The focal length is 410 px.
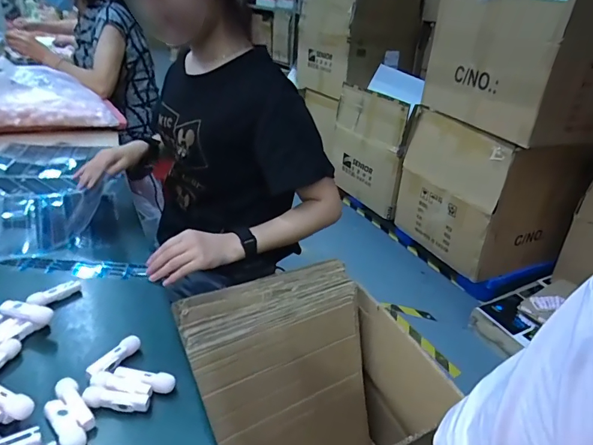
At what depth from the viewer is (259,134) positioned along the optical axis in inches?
27.64

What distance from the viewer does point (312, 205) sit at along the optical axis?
730 mm

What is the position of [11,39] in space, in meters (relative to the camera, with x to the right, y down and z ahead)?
(-0.913, -0.590, 1.384)

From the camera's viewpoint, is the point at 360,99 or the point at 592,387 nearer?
the point at 592,387

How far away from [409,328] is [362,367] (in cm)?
89.6

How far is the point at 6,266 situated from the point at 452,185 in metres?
1.446

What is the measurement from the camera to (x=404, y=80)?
2.139m

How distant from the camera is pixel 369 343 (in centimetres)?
77.5

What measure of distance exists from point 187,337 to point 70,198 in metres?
0.422

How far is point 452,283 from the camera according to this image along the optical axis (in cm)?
183.4

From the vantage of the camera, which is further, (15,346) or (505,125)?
(505,125)

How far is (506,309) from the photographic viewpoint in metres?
1.555

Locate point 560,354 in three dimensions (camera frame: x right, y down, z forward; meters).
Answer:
(0.142, 0.071, 0.213)

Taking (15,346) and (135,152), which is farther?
(135,152)

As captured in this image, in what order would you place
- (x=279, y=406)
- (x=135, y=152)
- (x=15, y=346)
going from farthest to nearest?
(x=135, y=152)
(x=279, y=406)
(x=15, y=346)

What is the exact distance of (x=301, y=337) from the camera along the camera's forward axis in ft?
2.164

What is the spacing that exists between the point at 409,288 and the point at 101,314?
1463mm

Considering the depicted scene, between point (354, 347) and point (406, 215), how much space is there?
4.390 feet

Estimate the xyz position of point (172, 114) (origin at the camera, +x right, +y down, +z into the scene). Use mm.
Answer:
(-228, -199, 776)

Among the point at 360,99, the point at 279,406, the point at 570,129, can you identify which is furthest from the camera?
the point at 360,99

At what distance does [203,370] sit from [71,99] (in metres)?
0.947

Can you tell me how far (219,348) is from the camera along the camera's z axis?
0.588m

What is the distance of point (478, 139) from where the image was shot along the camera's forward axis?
1.516m
